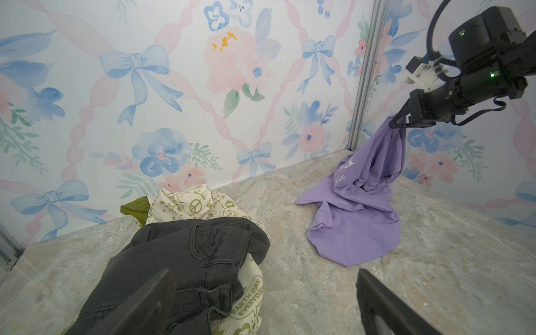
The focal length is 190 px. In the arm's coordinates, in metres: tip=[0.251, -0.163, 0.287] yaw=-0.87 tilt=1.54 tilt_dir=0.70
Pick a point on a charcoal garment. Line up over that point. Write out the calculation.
Charcoal garment: at (203, 249)
Where the gripper would land: below the picture
Offset right in the picture ≈ -0.112 m
Offset up in the picture ≈ 0.180 m
Picture right, in the arm's axes = (cos(yaw), sin(yaw)) = (cos(-0.87), sin(-0.87)) = (0.645, -0.764)
Picture up, in the arm's axes = (-sin(yaw), cos(yaw)) = (0.764, 0.645)
Move = offset right × picture right + offset up × picture up = -0.112 × (0.645, -0.764) + 0.180 × (0.764, 0.645) = (0.065, 0.202) m
New position = tip + move = (0.251, -0.163) + (0.065, 0.202) = (0.316, 0.039) m
Distance to move = √(0.065² + 0.202²) = 0.212 m
Lined up already (within 0.02 m)? 0.212 ≥ 0.02, so no
